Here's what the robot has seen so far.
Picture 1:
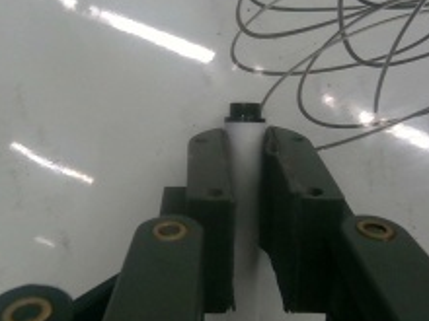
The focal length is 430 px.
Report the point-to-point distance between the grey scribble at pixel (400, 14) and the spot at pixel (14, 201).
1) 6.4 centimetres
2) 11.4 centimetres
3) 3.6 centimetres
2)
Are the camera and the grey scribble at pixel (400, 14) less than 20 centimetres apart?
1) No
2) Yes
2)
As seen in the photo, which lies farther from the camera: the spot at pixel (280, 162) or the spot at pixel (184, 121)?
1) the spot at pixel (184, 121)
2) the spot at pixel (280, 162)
1)
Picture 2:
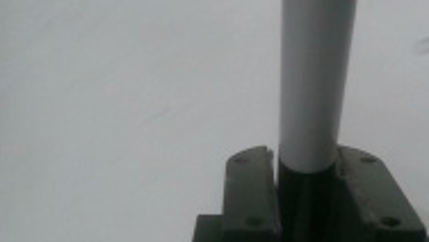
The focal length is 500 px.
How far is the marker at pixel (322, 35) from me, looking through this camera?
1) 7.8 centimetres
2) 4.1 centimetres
1)
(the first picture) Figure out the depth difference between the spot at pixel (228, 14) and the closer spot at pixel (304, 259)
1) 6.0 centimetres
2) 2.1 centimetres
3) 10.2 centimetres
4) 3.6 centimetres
4)
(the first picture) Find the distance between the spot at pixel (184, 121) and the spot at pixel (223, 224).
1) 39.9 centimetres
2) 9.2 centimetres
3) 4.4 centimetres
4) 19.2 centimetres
3)
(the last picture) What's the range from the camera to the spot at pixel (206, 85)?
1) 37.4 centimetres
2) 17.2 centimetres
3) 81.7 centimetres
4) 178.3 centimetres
2)
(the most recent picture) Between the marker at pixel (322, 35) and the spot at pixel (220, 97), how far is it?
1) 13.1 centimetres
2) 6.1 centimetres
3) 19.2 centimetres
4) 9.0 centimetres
4)
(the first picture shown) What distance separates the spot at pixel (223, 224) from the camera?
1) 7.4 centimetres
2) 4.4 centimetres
1)
